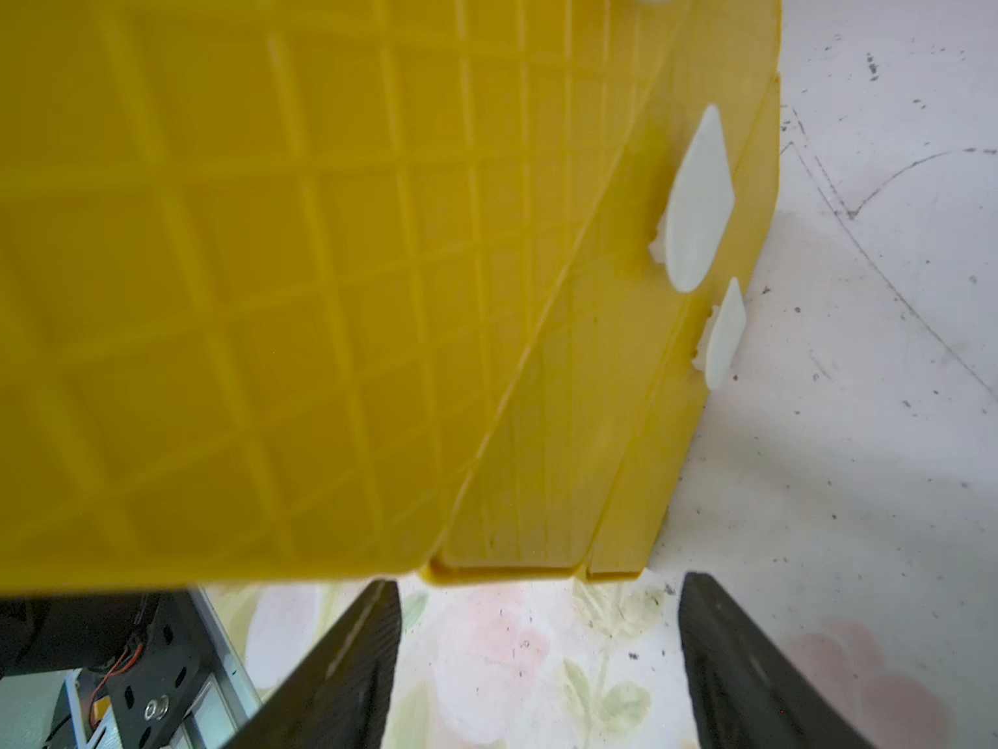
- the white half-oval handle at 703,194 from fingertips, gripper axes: 4.1 centimeters to the right, 7.1 centimeters up, 5.2 centimeters forward
